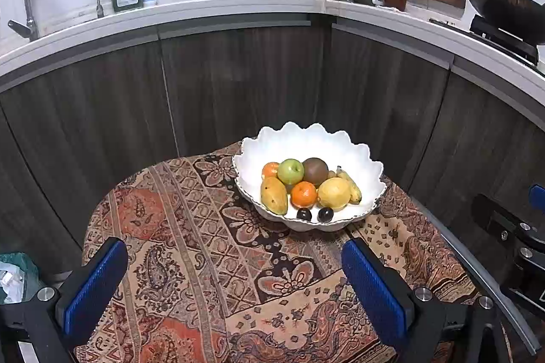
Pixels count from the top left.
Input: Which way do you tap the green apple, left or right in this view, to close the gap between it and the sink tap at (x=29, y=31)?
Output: Left.
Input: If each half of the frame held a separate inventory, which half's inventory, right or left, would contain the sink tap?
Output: Left.
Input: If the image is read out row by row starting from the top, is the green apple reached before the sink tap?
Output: No.
